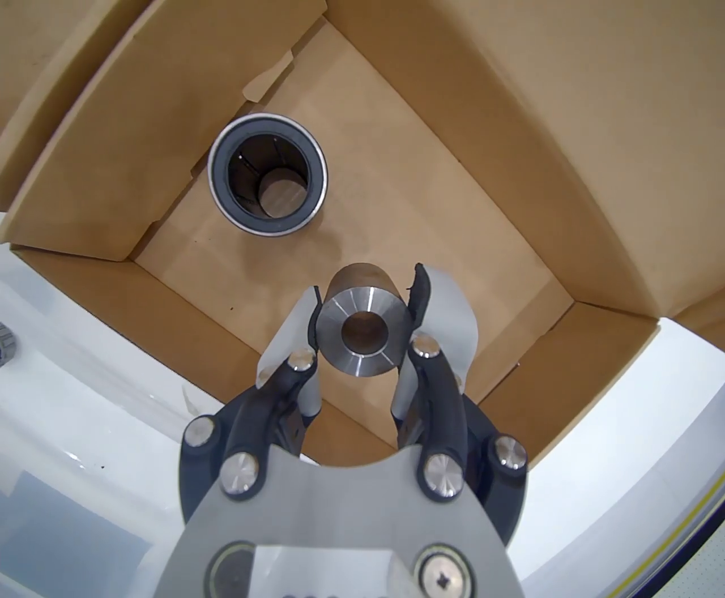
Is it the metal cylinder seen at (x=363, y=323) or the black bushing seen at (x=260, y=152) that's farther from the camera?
Looks like the black bushing.

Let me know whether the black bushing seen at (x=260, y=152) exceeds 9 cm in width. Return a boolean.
false

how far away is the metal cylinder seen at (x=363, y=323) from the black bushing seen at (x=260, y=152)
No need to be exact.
Around 10 cm, point to point.

